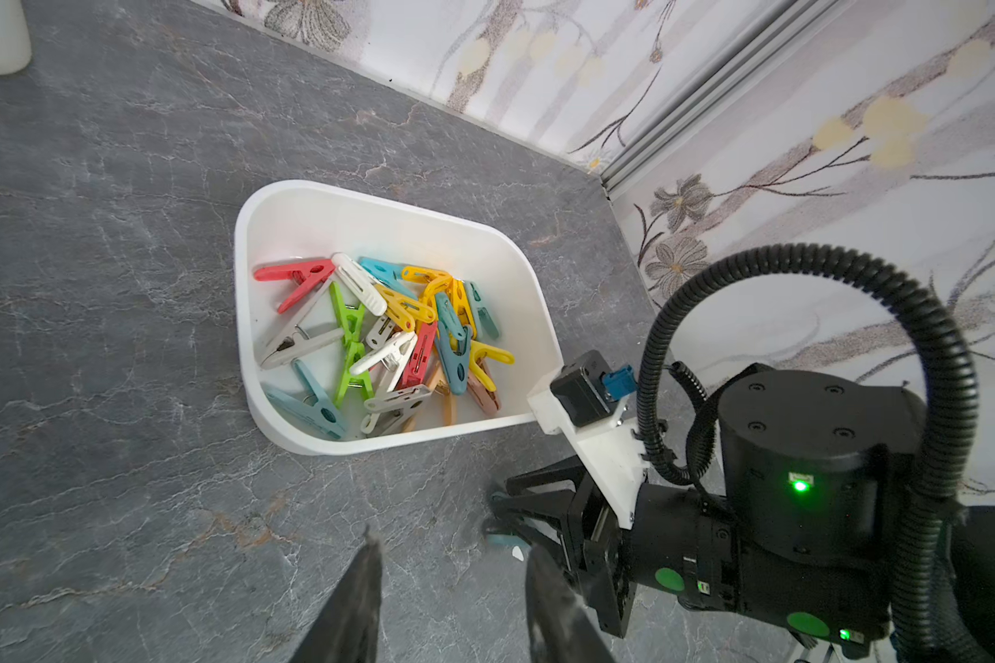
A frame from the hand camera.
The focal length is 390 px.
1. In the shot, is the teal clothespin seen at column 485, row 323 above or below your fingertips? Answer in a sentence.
In the shot, the teal clothespin seen at column 485, row 323 is above the fingertips.
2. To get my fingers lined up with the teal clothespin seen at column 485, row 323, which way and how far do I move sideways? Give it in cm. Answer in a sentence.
Laterally, the teal clothespin seen at column 485, row 323 lies away from the gripper tips by 3.5 cm right.
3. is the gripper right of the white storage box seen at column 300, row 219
Yes
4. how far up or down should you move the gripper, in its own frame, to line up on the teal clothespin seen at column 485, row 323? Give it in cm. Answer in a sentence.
In the gripper's own frame, the vertical correction needed to align with the teal clothespin seen at column 485, row 323 is 6.6 cm down.
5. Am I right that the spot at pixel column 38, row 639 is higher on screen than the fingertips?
No.
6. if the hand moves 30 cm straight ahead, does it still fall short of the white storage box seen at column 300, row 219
No
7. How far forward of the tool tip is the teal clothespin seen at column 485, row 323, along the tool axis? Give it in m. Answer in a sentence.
Moving straight along its axis, the tool tip reaches the level of the teal clothespin seen at column 485, row 323 after 0.281 m.
